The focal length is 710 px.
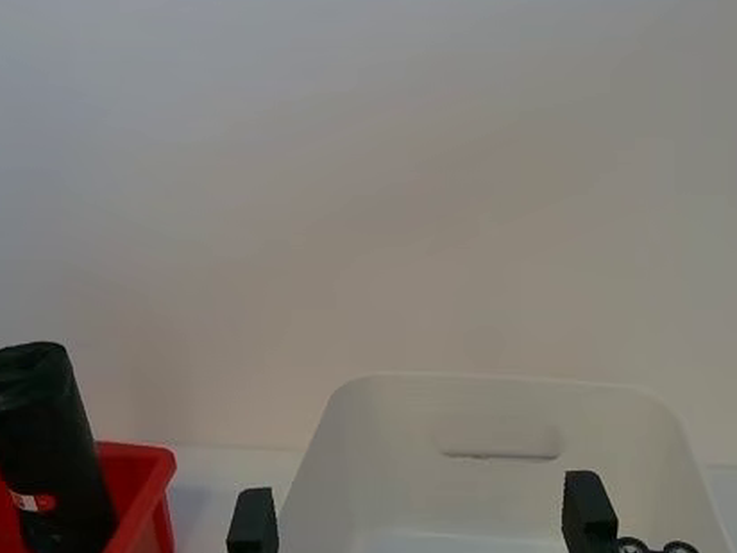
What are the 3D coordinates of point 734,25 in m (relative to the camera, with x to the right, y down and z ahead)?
(0.199, -0.137, 0.373)

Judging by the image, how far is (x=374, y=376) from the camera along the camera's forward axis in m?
0.41

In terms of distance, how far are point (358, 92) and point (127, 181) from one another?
0.16 meters

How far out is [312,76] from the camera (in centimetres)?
41.9

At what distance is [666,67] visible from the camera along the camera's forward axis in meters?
0.39

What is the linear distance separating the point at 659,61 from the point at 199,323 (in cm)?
34.1

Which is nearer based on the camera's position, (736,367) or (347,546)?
(347,546)

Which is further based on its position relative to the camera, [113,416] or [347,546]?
[113,416]

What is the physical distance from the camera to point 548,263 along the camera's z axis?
0.45 m

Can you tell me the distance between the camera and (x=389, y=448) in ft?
1.40

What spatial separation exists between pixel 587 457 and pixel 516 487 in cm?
4.9

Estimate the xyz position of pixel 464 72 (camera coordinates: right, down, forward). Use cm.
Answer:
(5.5, -11.8, 40.5)

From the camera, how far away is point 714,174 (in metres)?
0.41

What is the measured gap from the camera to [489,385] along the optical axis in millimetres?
402

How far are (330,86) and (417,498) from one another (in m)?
0.26

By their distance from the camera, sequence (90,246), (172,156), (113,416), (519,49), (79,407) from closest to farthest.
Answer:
(79,407) < (519,49) < (172,156) < (90,246) < (113,416)

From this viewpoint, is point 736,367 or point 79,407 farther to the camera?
point 736,367

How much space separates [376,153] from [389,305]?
0.10m

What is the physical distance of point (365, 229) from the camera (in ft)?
1.49

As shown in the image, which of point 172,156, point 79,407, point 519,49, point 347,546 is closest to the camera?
point 79,407

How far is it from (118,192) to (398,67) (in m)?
0.20

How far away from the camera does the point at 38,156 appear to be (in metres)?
0.47

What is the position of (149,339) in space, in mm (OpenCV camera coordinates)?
(-157, 45, 515)
